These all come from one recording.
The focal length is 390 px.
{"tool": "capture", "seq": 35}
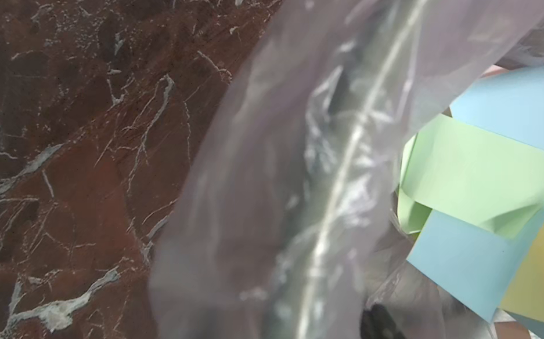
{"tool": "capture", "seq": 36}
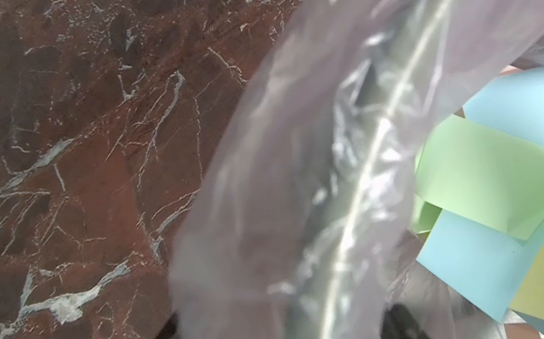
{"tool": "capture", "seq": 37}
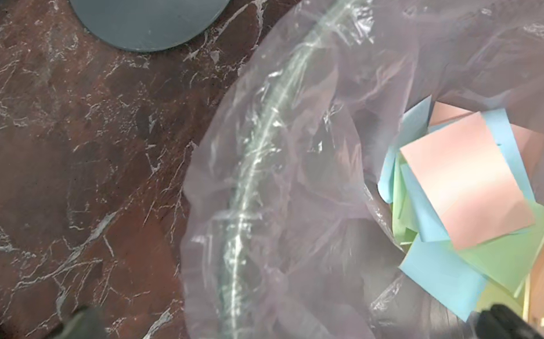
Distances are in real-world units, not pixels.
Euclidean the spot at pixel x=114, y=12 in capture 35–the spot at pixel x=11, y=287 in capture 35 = 21.8 cm.
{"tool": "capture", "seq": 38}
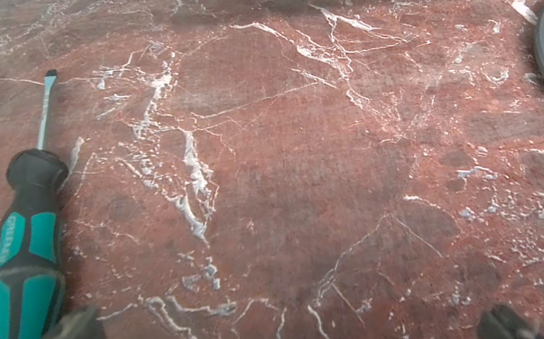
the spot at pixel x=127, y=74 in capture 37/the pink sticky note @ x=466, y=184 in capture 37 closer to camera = The pink sticky note @ x=466, y=184 in capture 37.
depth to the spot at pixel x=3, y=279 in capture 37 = 41.8 cm.
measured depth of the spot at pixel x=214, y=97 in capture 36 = 32.1 cm.
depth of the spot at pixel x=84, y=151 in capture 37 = 41.6 cm.
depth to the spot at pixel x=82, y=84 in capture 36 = 32.1 cm.
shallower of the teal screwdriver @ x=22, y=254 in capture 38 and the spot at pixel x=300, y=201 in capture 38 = The teal screwdriver @ x=22, y=254 in capture 38.
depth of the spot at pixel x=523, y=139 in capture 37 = 25.0 cm.
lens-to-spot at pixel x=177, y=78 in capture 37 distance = 40.8 cm.
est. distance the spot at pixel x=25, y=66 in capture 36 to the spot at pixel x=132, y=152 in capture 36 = 10.9 cm.
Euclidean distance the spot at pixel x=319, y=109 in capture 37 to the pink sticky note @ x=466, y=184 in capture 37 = 16.2 cm.
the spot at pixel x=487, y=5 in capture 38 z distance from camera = 28.3 cm.
